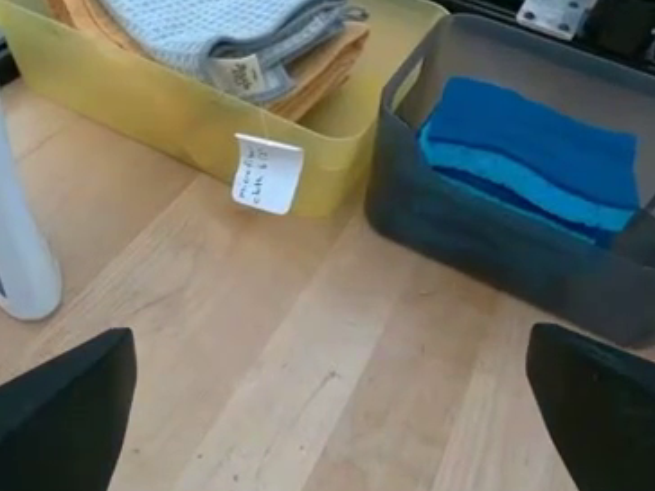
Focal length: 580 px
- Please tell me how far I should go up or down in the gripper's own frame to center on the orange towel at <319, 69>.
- The gripper should go 34 millimetres up.
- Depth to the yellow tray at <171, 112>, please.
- Roughly 338 millimetres from the viewpoint.
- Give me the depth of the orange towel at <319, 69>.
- It's about 351 millimetres away.
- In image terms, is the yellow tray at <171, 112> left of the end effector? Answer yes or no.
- Yes.
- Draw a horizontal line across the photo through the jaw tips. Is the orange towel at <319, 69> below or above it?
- The orange towel at <319, 69> appears above the jaw tips in the photo.
